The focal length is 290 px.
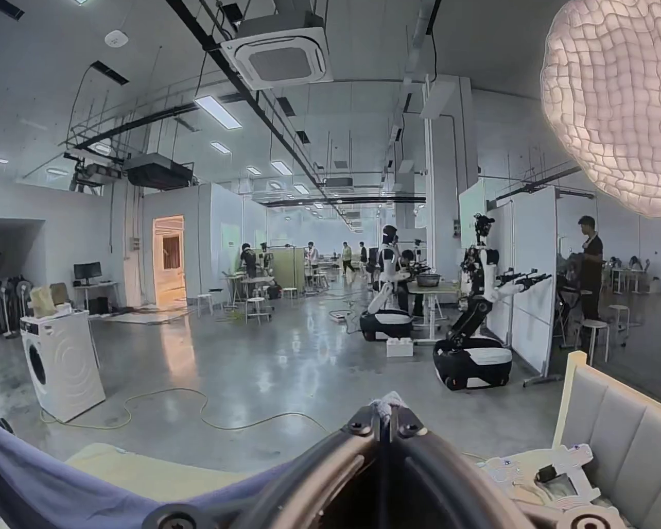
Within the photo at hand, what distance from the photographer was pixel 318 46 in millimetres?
2397

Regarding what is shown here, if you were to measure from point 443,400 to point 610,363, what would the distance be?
2.16 meters

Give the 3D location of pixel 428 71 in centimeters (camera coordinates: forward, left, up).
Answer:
(510.0, -186.1, 412.7)

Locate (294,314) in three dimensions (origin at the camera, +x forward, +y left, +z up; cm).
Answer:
(574.1, 72.4, -98.5)

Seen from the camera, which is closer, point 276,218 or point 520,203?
point 520,203

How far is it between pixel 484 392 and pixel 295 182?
6702 millimetres

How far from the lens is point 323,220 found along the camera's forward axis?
7412 millimetres

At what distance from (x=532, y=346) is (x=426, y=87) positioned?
18.988 ft

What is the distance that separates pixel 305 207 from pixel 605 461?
7.43 meters

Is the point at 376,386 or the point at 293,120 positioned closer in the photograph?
the point at 376,386

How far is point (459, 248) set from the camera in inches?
212.76

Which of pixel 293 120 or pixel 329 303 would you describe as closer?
pixel 329 303

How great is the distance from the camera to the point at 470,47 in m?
4.09

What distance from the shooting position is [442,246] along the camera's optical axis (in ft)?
17.99

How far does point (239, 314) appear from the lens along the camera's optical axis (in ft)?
19.11

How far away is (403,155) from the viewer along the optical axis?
285.39 inches

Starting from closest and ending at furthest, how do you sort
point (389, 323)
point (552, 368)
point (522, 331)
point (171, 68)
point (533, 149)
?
1. point (552, 368)
2. point (522, 331)
3. point (389, 323)
4. point (171, 68)
5. point (533, 149)

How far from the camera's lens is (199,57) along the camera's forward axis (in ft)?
14.62

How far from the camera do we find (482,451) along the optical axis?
1.36 meters

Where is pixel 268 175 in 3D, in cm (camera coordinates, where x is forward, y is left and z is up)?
(742.8, 165.9, 231.6)

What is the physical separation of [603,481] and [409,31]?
19.649ft

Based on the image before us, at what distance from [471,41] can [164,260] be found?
8240 millimetres

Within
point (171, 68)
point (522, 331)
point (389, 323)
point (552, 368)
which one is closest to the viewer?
point (552, 368)
